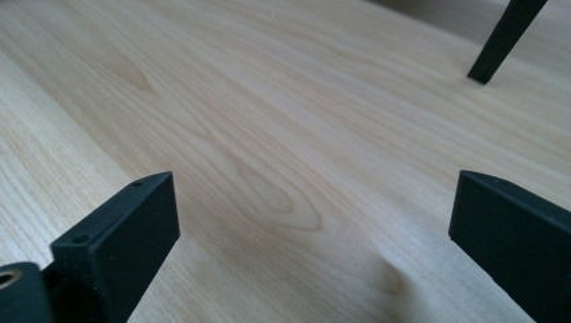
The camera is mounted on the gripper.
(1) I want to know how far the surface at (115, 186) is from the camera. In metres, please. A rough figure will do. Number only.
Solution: 0.13
